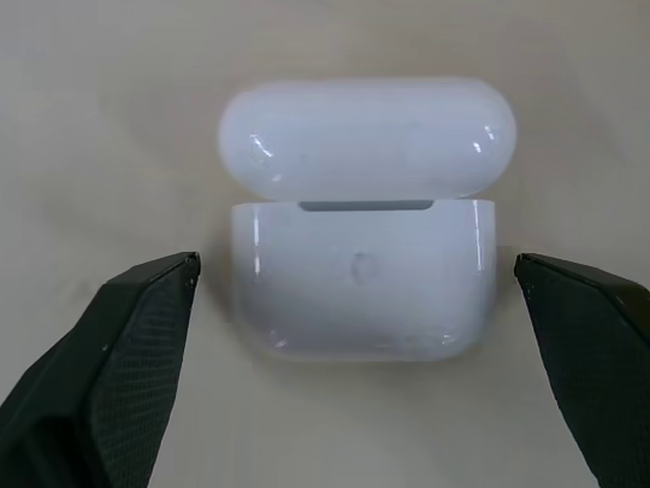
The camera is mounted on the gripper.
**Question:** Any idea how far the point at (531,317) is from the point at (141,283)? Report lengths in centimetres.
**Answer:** Roughly 6.9 centimetres in a straight line.

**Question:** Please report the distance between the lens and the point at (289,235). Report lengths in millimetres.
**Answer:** Maybe 91 millimetres.

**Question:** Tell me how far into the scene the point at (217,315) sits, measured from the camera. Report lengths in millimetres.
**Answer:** 100 millimetres or so.

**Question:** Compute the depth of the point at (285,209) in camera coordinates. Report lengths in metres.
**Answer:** Maybe 0.091 metres.

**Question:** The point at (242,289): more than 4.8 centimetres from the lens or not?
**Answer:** yes

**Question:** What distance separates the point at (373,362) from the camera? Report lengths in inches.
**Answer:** Around 3.8 inches.

